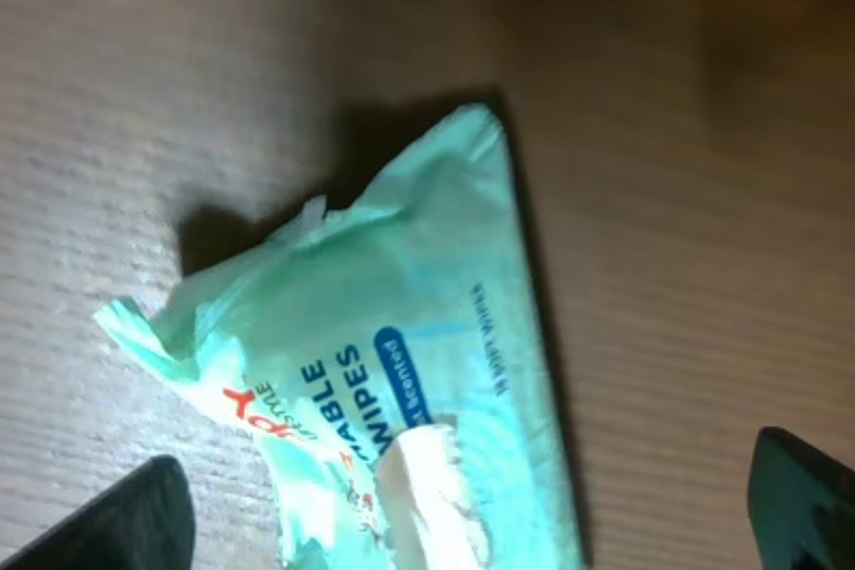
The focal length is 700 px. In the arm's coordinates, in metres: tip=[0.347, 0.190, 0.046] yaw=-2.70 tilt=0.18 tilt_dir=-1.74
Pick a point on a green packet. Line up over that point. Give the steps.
Green packet: at (352, 346)
Going straight down, the gripper lands at: (437, 417)
Error right in the image ≈ -0.014 m
Error up in the image ≈ 0.013 m
Image right, in the arm's axes = (cos(yaw), sin(yaw)) = (cos(-2.70), sin(-2.70)) = (-0.904, -0.427)
Image up, in the arm's axes = (-sin(yaw), cos(yaw)) = (0.427, -0.904)
Move = error right * image right + error up * image up = -0.014 * (-0.904, -0.427) + 0.013 * (0.427, -0.904) = (0.018, -0.006) m
Target = tip + move = (0.347, 0.190) + (0.018, -0.006) = (0.365, 0.184) m
Length of the move = sqrt(0.018^2 + (-0.006)^2) = 0.019 m
Lined up before moving (within 0.02 m)? 0.019 < 0.02, so yes
